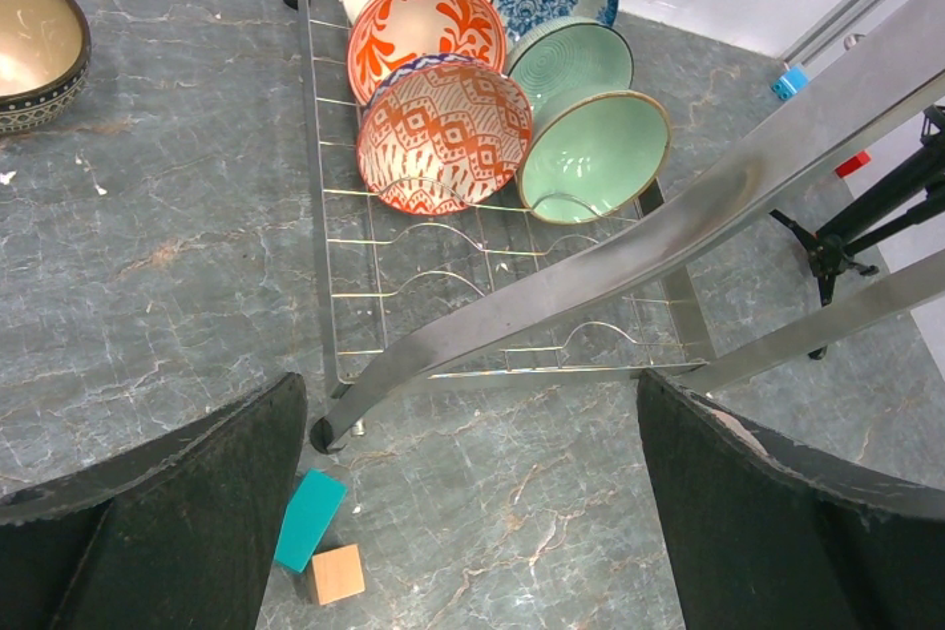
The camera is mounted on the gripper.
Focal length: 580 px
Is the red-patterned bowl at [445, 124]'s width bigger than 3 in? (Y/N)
Y
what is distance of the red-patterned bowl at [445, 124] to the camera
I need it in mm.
About 404 mm
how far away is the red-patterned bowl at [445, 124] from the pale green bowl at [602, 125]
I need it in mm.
About 114 mm
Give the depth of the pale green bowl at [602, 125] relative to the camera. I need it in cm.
About 41.5 cm
